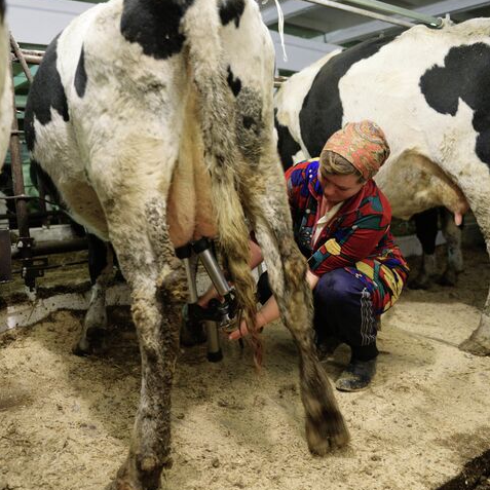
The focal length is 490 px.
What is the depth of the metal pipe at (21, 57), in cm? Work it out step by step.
Edge pixels: (9, 36), (31, 81)
Actual span ≈ 31.4 cm
Span in the image = √((31 - 9)² + (81 - 36)²) = 50 px
Depth = focal length × actual span / span in the image = 490 × 31.4 / 50 = 307.7 cm
